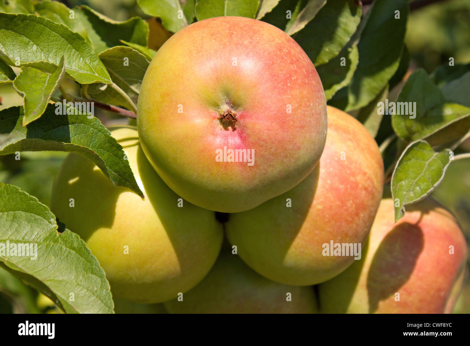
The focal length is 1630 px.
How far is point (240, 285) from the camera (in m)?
0.738
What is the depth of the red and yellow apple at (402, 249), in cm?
73.6
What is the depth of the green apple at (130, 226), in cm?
69.0
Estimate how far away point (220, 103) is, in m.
0.656
